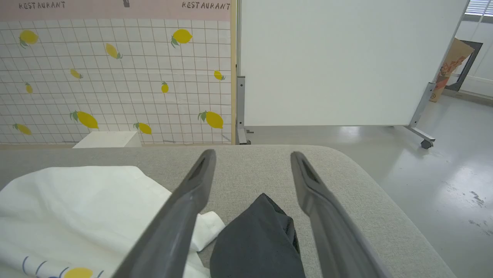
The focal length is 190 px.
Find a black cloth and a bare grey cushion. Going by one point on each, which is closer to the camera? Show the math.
Black cloth: pixel (255, 252), depth: about 21.8 cm
Bare grey cushion: pixel (252, 174), depth: about 35.4 cm
Compare the depths: 21.8 < 35.4
Answer: black cloth
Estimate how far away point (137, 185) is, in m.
0.305
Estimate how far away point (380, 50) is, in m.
1.004
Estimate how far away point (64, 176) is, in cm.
28.0
